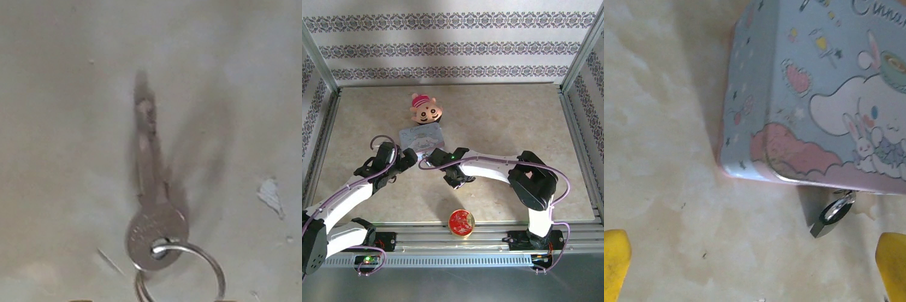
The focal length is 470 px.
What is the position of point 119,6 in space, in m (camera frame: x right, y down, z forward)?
(-0.006, -0.029, 0.093)

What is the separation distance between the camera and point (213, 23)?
9.8 centimetres

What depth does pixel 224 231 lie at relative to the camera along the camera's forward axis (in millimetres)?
115

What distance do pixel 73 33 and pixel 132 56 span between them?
0.013 meters

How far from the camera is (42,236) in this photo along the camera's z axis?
4.11 inches

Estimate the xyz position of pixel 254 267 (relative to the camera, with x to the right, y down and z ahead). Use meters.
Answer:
(0.026, 0.030, 0.121)

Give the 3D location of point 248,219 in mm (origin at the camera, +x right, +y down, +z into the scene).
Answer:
(24, 17, 116)

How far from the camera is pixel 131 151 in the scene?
103mm

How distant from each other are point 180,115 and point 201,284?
0.146 ft

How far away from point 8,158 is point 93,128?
0.060 ft

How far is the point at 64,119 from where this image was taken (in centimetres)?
9.7

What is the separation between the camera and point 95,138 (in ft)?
0.329

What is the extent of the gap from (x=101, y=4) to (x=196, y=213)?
52 mm

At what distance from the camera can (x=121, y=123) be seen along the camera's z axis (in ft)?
0.330

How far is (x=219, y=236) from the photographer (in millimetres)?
115

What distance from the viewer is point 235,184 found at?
11.2cm

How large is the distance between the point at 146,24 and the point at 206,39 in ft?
0.044

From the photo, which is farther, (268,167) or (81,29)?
(268,167)

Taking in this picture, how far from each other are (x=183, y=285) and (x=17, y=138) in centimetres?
5.5

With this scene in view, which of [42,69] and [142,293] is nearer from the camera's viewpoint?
[42,69]
